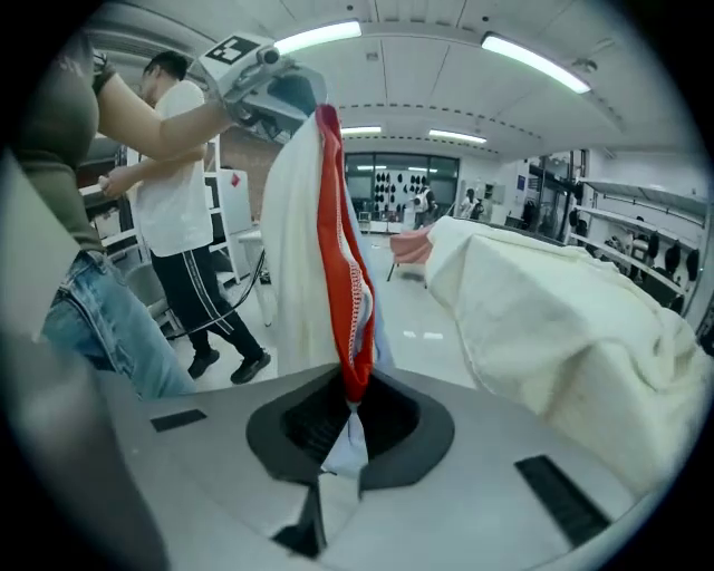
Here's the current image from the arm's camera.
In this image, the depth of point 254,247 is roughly 105.0cm.
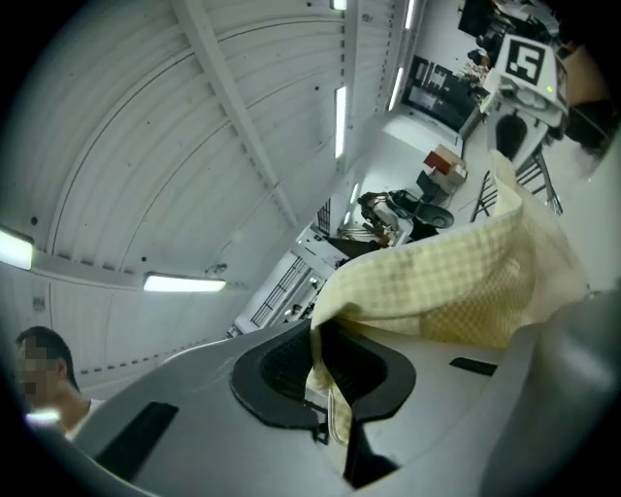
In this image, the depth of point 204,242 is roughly 169.1cm.
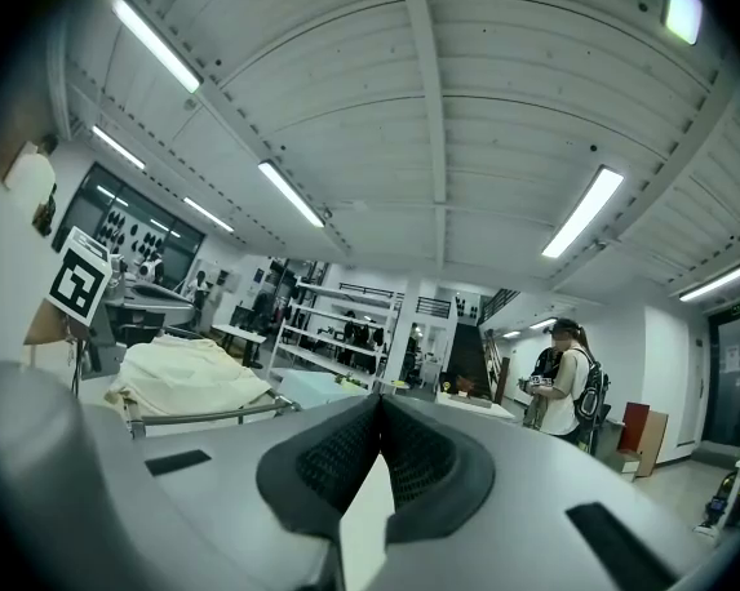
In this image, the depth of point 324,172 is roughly 215.0cm.
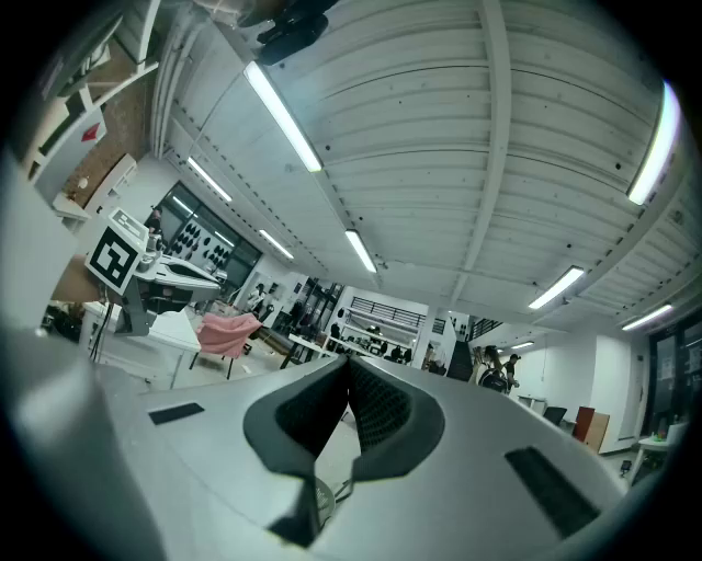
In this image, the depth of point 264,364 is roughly 282.0cm.
